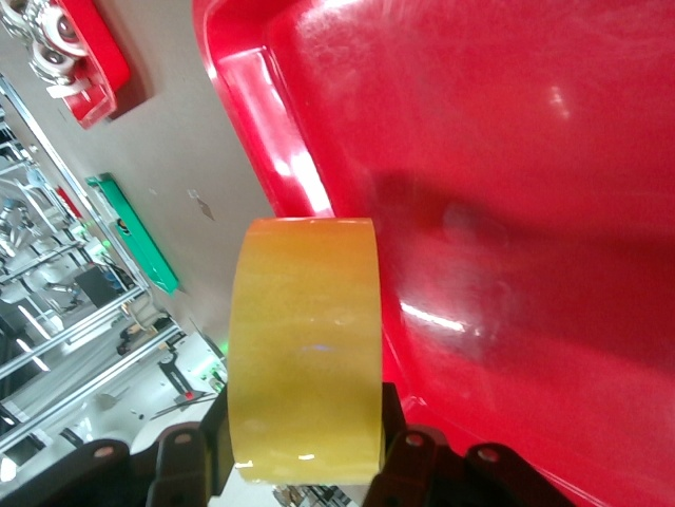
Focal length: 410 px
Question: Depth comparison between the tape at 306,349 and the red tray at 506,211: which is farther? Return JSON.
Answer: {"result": "red tray"}

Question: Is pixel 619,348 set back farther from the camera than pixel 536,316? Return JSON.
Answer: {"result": false}

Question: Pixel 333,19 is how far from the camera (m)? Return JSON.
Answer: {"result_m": 0.176}

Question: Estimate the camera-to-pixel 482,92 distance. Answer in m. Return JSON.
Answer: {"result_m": 0.145}

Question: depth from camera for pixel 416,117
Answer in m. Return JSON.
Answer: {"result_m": 0.173}

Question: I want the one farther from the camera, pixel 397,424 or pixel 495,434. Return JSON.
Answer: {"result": "pixel 495,434"}

